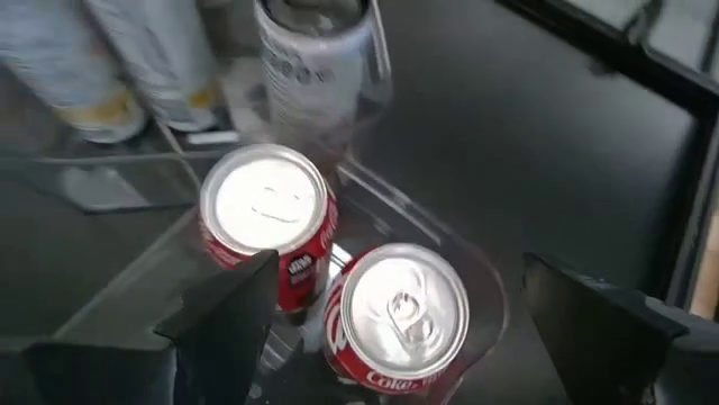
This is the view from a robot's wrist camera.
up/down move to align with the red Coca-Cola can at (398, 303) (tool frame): 1.5 in down.
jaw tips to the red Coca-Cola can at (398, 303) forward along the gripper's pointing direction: 1.4 in.
